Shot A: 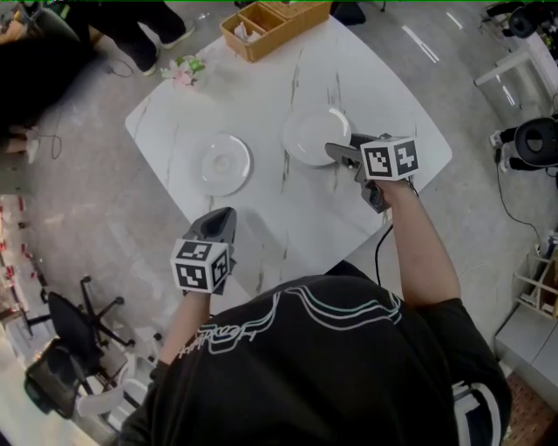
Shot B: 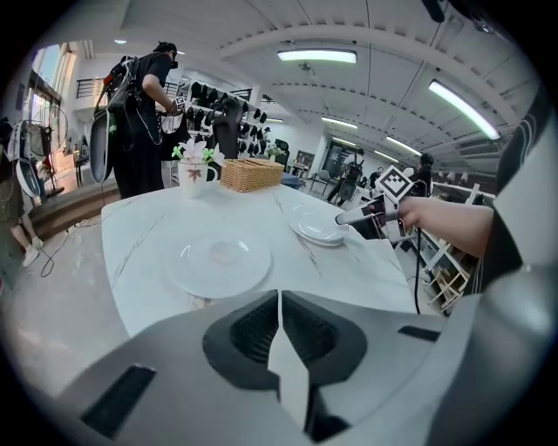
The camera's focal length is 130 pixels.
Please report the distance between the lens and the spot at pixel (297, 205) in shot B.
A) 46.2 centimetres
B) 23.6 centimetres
A
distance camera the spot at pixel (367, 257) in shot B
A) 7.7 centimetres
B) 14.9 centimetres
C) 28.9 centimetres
C
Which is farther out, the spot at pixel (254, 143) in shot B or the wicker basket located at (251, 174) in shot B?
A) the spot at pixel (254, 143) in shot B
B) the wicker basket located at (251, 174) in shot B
A
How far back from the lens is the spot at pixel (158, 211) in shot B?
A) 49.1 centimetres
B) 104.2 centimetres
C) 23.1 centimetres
C
